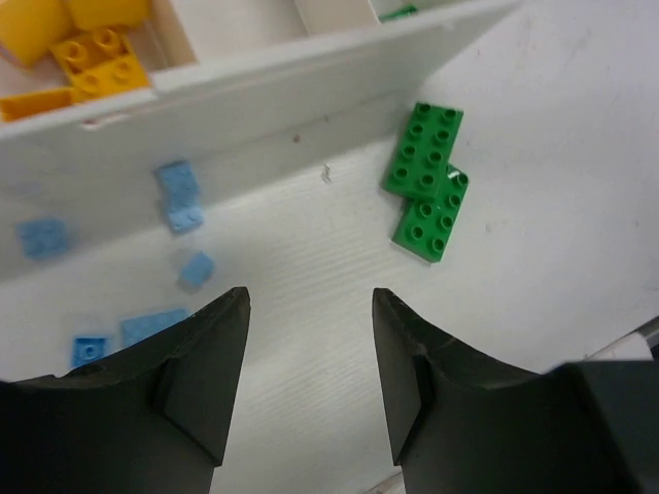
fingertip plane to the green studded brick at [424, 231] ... 3.4 inches
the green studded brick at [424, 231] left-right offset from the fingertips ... 2.5 inches right
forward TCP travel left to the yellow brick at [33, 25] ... 4.0 inches
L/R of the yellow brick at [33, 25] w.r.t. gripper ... left
